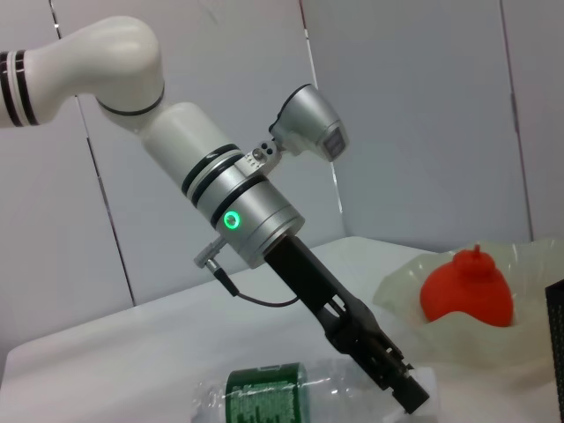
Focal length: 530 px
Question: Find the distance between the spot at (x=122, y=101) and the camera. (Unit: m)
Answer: 0.401 meters

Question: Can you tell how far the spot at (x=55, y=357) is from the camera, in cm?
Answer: 70.0 centimeters

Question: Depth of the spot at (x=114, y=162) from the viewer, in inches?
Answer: 32.6 inches

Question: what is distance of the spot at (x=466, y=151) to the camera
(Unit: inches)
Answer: 28.1 inches

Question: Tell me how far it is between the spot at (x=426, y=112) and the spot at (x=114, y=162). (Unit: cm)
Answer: 47.4 centimeters

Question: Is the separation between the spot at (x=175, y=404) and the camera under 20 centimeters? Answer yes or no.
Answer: No

